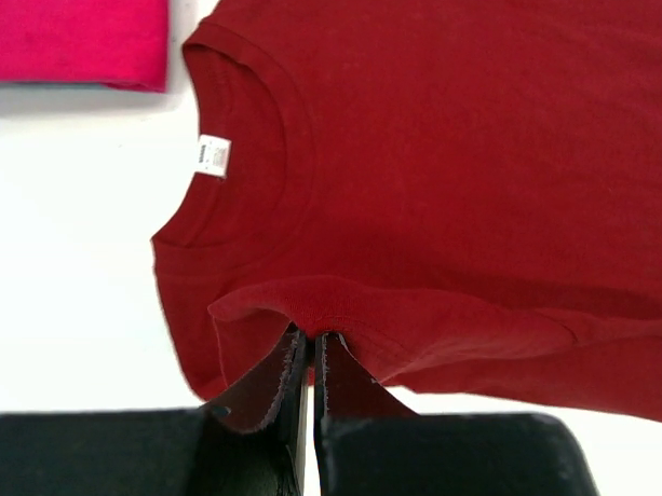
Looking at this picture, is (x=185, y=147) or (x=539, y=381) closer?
(x=539, y=381)

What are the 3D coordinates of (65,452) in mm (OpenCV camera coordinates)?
(-20, 16, 32)

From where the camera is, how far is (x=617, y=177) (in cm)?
28.9

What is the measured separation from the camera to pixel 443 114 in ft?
0.98

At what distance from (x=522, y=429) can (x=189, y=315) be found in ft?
0.92

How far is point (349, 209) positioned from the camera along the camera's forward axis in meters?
0.29

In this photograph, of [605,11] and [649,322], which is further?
[605,11]

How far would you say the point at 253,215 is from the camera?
0.30 meters

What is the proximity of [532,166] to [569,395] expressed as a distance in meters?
0.16

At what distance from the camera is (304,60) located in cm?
30.6

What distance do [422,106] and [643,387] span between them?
0.782 feet

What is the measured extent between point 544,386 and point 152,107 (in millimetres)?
337

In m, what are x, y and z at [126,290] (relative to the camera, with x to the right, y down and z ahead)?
(-0.145, 0.030, 0.301)

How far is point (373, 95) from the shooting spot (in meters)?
0.30

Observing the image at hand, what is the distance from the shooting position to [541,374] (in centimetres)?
26.8

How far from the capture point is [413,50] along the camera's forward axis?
11.98 inches

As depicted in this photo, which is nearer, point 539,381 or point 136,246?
point 539,381

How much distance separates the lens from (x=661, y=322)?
268 mm

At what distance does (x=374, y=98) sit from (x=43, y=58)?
0.708 ft

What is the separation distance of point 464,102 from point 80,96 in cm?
28.4

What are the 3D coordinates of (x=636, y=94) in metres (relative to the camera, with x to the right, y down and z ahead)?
(0.218, -0.110, 0.294)
